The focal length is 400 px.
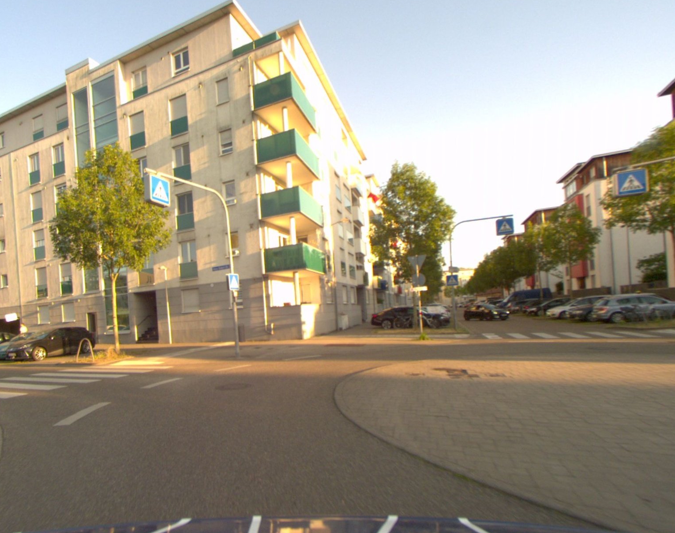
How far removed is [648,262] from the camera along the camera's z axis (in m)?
37.7

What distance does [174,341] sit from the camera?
22.2 metres

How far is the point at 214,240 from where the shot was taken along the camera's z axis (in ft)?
71.6

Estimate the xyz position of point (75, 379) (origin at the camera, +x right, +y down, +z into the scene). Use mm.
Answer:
(-7842, 3321, 10466)

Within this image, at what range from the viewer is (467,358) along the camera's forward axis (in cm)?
1233

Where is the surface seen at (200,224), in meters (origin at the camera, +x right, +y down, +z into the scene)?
(-7.85, -2.40, 22.16)

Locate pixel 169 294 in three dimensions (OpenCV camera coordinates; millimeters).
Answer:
(-10089, 1596, 22503)

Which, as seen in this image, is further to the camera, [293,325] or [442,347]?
[293,325]

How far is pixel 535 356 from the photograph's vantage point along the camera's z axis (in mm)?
12377

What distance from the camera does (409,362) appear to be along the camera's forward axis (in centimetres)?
1196

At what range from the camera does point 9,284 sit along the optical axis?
2695cm

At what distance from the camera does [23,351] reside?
15.4 meters

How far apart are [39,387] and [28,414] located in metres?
3.68

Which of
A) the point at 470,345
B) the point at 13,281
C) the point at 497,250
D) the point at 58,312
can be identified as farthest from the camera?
the point at 497,250

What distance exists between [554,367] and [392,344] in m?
7.63

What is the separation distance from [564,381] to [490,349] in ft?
21.2

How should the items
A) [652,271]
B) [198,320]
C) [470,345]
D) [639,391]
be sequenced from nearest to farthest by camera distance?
[639,391] → [470,345] → [198,320] → [652,271]

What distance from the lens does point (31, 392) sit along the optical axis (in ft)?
27.6

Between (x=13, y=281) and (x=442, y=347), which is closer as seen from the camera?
(x=442, y=347)

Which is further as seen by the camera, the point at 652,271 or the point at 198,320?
the point at 652,271

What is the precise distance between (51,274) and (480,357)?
27.9 metres

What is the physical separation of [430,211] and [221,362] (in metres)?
13.0

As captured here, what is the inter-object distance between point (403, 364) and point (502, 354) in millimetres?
3752
